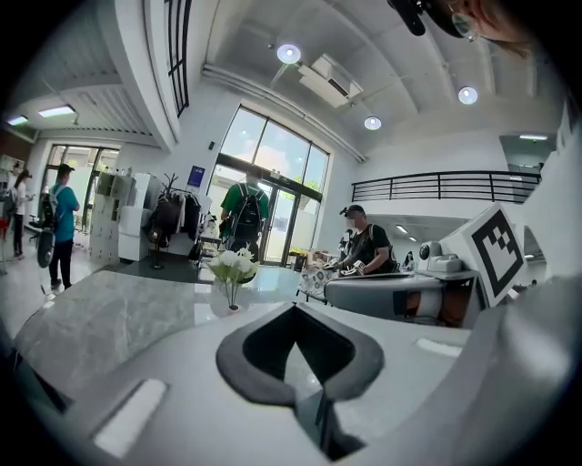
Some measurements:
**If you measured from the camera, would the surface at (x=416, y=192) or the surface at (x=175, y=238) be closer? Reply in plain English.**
The surface at (x=175, y=238).

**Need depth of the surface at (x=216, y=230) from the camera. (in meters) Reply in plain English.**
2.83 metres or so.

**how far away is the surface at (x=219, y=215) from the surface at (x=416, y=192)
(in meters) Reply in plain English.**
My estimate is 5.65 metres.

